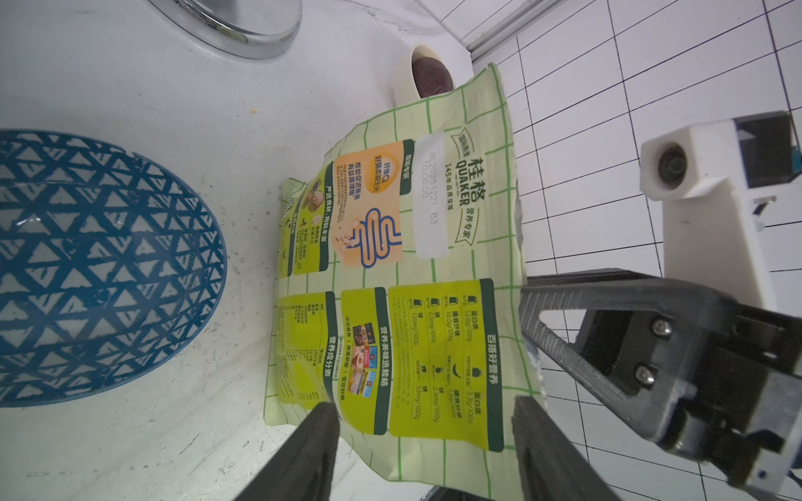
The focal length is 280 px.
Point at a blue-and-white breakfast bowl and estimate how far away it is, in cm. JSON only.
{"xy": [99, 268], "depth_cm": 17.0}
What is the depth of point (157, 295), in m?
0.182
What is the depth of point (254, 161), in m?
0.253
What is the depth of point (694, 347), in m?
0.106
